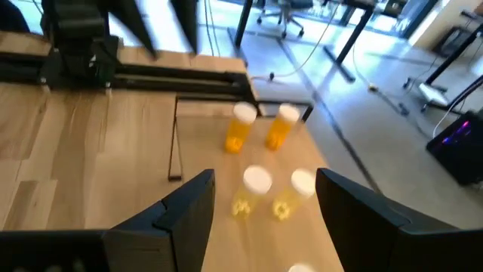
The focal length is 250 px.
The real-world distance between the cap near (257, 177) and the yellow-orange medicine bottle near (244, 117) is approximately 7.7 cm.
The span of the yellow-orange medicine bottle near (244, 117) along its longest direction is 6.4 cm.
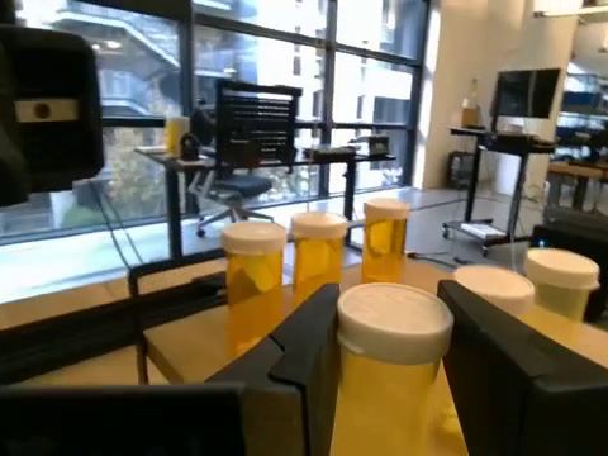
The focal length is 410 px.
The real-world distance between the yellow bottle near (318, 228) and the white cap near (394, 318) is approximately 10.1 cm.
